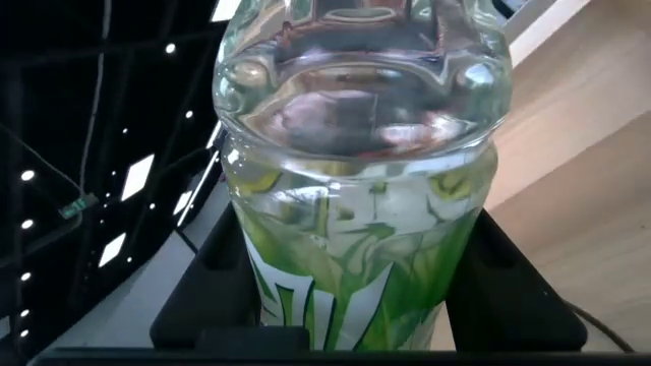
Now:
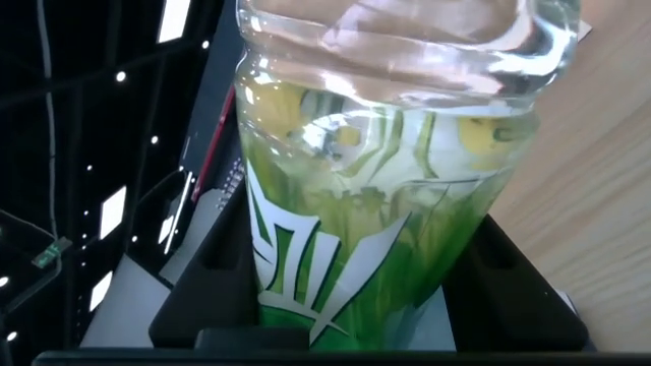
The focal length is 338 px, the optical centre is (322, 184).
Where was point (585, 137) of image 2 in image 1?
out of view
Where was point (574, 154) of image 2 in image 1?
out of view
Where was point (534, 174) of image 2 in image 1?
out of view
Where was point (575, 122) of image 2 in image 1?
out of view
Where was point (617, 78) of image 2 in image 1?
out of view
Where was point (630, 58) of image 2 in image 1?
out of view
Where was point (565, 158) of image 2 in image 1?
out of view
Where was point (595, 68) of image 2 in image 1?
out of view
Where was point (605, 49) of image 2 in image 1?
out of view
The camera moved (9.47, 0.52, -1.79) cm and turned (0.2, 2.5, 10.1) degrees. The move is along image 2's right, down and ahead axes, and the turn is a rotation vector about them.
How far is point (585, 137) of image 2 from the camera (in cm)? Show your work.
In image 1: out of view, so can't triangulate
Depth by eye ≈ 22.9 cm
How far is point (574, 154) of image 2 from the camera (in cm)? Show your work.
In image 1: out of view, so can't triangulate
Depth by eye ≈ 23.1 cm
